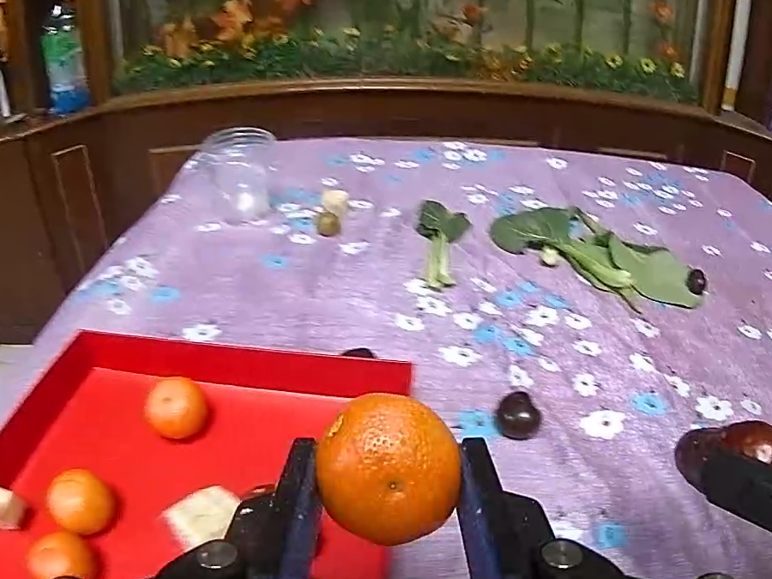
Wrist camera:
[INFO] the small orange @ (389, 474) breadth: 3 cm
